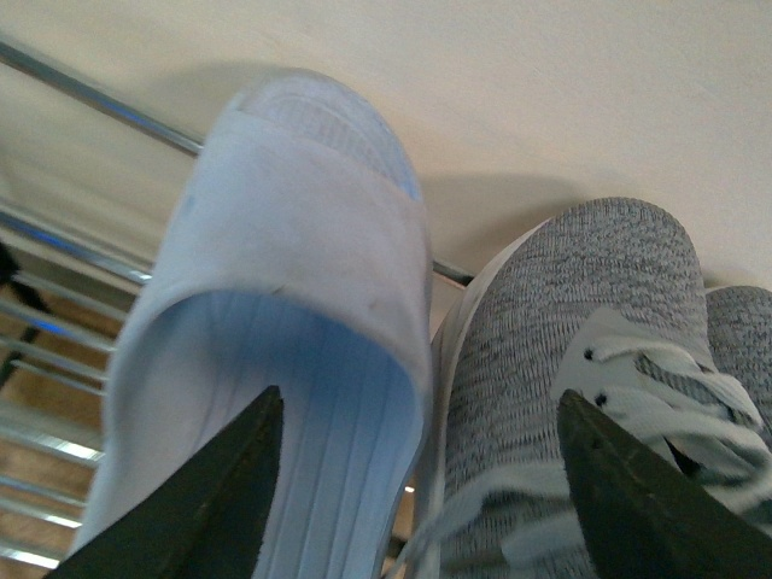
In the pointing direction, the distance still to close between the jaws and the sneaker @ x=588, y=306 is 5.2 cm.
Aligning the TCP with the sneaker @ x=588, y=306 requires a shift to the right.
